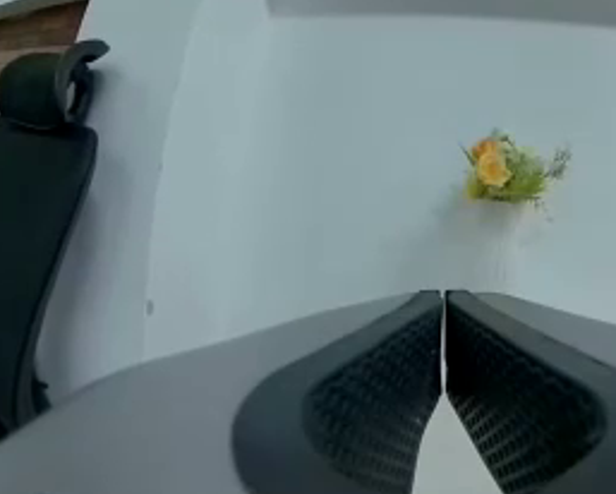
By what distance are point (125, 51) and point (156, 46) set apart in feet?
0.313

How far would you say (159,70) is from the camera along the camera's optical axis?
0.614 metres

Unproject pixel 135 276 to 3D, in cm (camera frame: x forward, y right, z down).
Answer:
(66.8, -29.5, 6.2)

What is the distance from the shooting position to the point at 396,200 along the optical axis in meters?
0.636

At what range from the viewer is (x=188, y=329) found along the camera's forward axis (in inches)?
29.54

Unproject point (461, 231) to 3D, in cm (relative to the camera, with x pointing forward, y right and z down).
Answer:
(59.2, 25.4, -1.6)

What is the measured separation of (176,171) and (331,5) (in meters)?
0.444

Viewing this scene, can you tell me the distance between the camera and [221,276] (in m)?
0.804

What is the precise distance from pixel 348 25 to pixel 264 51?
0.198 metres

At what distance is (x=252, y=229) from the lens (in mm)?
780

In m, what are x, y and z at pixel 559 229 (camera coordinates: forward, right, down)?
(0.516, 0.405, -0.003)

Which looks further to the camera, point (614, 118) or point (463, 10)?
point (463, 10)

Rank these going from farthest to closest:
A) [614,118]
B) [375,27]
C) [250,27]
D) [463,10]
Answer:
[250,27] > [375,27] > [463,10] > [614,118]

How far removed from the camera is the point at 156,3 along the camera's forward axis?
619mm

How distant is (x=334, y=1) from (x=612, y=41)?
0.573m

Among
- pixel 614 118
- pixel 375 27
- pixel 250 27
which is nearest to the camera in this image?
pixel 614 118

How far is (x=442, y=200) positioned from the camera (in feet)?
1.962

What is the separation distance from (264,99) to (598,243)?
69.8 cm

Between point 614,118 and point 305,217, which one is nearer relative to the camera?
point 614,118

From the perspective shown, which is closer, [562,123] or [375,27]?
[562,123]

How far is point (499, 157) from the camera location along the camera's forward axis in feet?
1.323

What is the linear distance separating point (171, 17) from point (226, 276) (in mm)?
514

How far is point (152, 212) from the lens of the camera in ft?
2.081
